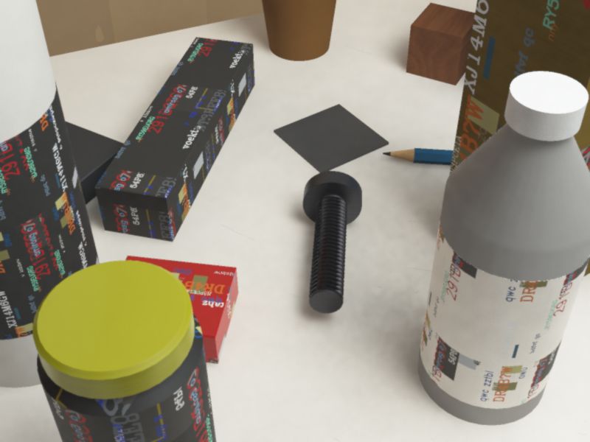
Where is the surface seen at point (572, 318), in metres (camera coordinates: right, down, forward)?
(0.161, 0.057, 0.462)

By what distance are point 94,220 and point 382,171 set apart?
20.2 cm

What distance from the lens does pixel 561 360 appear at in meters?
0.440

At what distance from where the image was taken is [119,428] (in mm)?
283

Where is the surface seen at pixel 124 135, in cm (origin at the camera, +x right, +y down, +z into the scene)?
(-12.8, -6.5, 59.9)

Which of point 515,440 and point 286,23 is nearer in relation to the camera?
point 515,440

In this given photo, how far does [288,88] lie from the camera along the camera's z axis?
646 mm

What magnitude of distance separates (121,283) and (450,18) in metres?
0.434

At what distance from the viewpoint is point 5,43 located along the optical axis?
314 millimetres

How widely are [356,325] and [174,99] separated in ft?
0.713

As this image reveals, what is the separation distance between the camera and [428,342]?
405 mm

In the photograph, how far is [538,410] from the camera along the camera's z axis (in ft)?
1.364

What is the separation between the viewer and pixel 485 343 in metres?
0.369

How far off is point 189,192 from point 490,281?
0.245 meters

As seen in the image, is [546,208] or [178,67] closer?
[546,208]

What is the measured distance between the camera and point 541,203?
12.65 inches

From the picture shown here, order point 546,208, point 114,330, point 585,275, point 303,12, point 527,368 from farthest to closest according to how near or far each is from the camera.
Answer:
point 303,12, point 585,275, point 527,368, point 546,208, point 114,330
